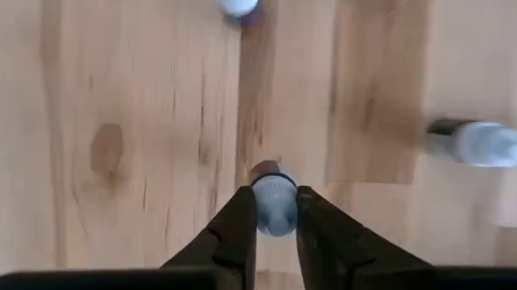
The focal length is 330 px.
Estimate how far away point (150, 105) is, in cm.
16.3
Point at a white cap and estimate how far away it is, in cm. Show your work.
Location: (273, 192)
Endpoints: (274, 174), (274, 235)
Span in pixels = 235 − 174 = 61 px
Real span ≈ 2.1 cm
Depth = focal length × real span ÷ span in pixels = 330 × 2.1 ÷ 61 = 11.4 cm
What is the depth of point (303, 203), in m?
0.091
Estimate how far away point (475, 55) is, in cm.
15.5
